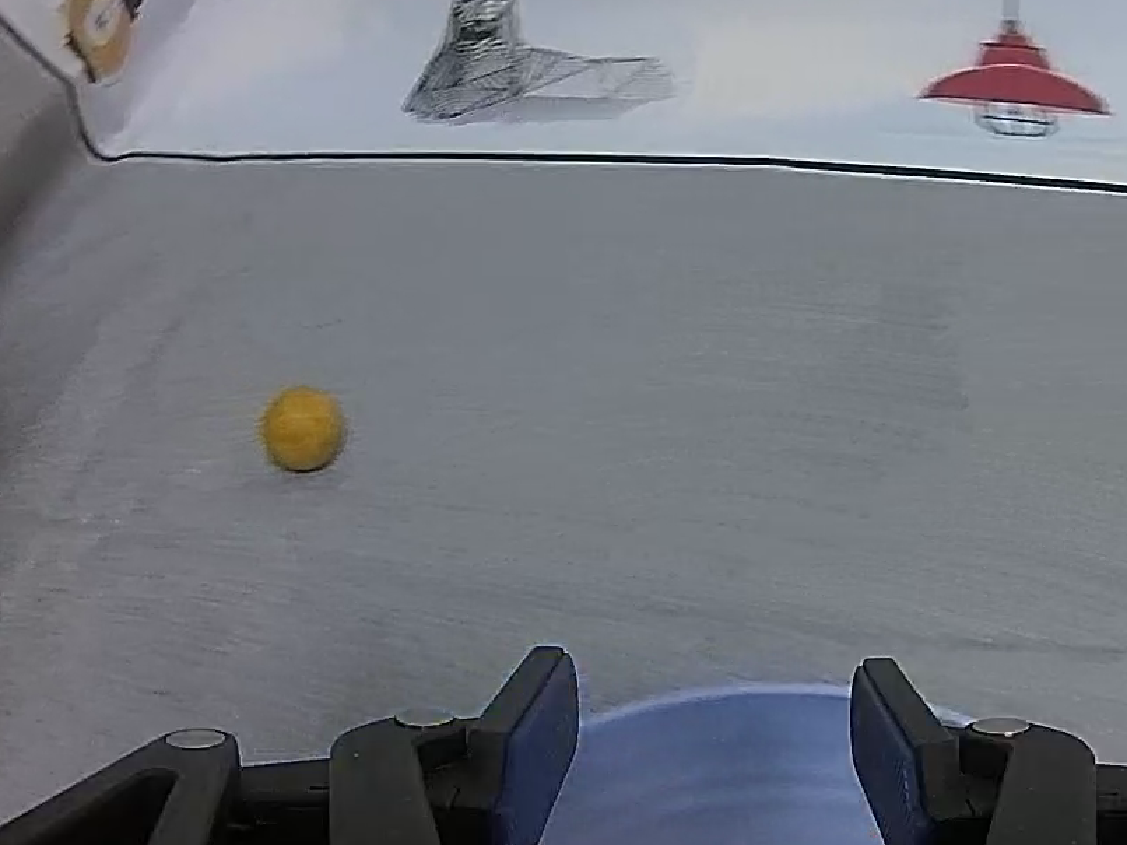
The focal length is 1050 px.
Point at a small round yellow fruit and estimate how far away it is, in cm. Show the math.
Position in the image: (301, 432)
Opposite edges: (303, 386), (303, 472)
Apparent span = 472 − 386 = 86 px
Actual span ≈ 2.7 cm
Distance = focal length × actual span ÷ apparent span = 1050 × 2.7 ÷ 86 = 33.0 cm
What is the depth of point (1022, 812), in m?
0.081
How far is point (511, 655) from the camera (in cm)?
27.1
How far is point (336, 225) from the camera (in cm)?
40.6
